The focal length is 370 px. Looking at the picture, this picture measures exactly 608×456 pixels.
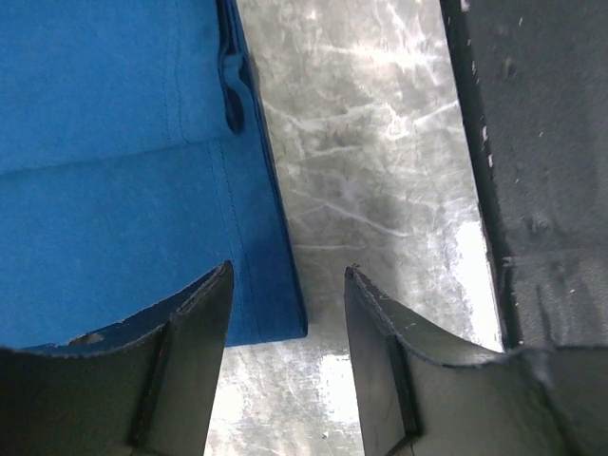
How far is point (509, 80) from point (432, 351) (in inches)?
4.81

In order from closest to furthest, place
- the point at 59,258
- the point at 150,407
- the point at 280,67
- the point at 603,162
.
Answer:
the point at 150,407 → the point at 603,162 → the point at 280,67 → the point at 59,258

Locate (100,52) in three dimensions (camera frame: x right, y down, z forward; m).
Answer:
(-0.100, -0.088, 0.181)

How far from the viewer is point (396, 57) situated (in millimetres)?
154

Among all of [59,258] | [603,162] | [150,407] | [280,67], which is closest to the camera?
[150,407]

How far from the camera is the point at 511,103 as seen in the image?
0.143 metres

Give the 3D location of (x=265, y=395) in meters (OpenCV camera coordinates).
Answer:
(-0.018, 0.078, 0.176)

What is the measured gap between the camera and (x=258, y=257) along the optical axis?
16.9 centimetres

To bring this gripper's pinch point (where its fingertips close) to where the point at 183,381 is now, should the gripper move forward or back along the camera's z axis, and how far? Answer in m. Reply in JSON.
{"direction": "back", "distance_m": 0.058}

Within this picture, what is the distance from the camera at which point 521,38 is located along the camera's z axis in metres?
0.141

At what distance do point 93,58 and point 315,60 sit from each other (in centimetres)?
11.2

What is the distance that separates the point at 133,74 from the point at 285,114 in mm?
78

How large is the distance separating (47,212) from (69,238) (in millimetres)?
19

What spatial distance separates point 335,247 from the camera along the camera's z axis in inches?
6.46

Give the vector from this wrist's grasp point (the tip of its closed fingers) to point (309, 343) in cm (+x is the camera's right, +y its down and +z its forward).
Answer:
(0.9, 3.4, 2.0)

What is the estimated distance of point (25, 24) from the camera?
19.1cm

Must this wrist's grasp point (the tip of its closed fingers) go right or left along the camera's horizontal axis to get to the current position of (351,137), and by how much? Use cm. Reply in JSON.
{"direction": "right", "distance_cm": 2.7}

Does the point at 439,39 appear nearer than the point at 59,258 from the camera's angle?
Yes

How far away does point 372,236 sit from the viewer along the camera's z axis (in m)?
0.160

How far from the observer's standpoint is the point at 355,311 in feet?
0.396

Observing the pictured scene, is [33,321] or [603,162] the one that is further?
[33,321]

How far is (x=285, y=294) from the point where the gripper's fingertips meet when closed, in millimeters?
23

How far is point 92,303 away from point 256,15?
6.43 inches

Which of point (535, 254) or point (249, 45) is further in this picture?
point (249, 45)

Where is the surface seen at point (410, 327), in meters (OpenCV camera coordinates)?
(0.025, 0.023, 0.087)

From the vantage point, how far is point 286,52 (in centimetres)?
16.5
